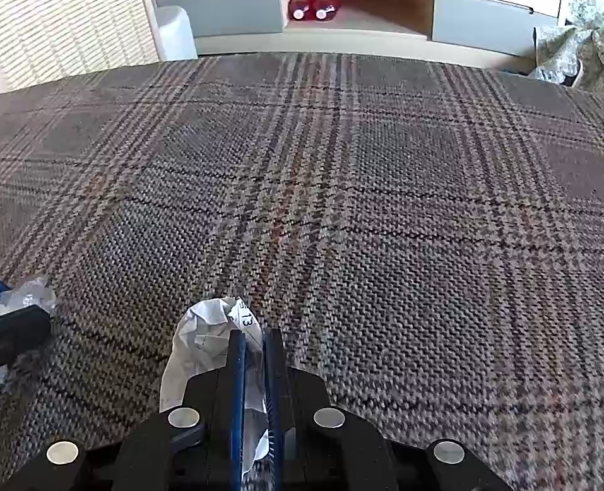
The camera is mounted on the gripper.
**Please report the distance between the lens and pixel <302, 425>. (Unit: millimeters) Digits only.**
80

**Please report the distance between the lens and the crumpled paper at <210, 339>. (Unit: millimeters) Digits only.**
122

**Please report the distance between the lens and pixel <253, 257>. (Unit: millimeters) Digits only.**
162

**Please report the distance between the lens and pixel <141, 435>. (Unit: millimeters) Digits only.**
68

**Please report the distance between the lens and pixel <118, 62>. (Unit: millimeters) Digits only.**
741

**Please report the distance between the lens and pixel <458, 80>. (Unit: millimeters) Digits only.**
267

